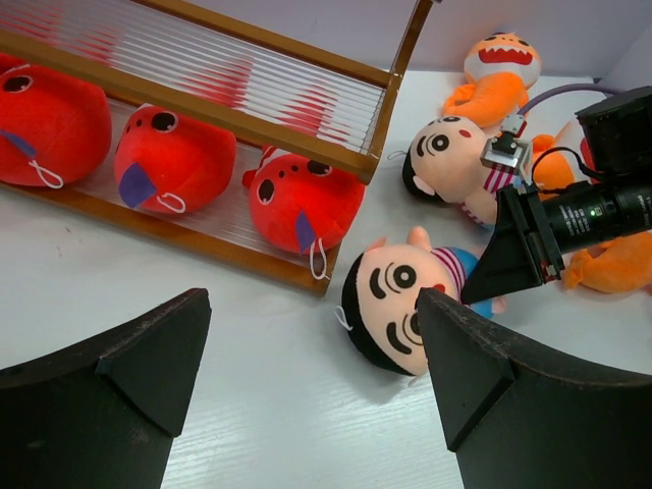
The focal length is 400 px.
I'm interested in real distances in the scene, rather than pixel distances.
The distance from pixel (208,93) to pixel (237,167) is 150 mm.
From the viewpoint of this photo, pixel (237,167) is 480 mm away.
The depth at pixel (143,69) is 333 mm.
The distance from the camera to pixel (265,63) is 373 mm.
